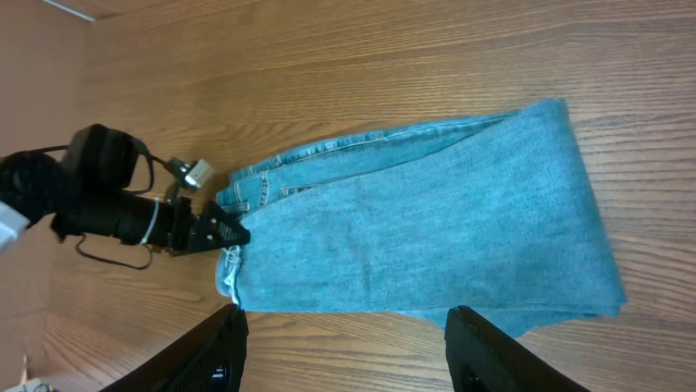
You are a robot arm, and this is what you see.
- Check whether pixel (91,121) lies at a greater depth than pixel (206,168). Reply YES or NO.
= YES.
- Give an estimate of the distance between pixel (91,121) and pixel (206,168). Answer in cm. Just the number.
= 47.5
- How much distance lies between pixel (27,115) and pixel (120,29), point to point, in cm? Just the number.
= 26.4
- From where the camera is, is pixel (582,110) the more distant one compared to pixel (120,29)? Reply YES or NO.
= NO.
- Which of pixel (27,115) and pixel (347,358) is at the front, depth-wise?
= pixel (347,358)
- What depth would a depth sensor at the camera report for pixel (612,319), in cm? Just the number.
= 33.9
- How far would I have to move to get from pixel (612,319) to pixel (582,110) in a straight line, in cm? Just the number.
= 21.1
